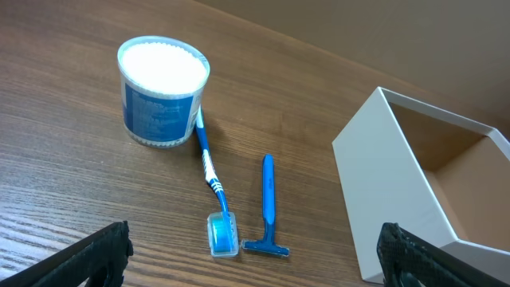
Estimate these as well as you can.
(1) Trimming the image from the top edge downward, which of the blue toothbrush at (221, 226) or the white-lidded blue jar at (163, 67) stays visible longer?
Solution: the blue toothbrush
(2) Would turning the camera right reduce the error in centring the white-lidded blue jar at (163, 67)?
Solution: no
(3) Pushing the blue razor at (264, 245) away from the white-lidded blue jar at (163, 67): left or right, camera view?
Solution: right
